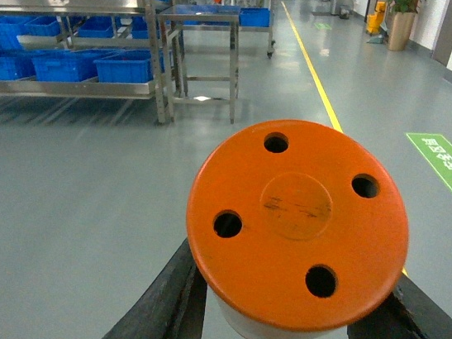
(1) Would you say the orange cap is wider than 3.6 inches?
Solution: no
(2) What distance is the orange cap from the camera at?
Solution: about 2.6 inches
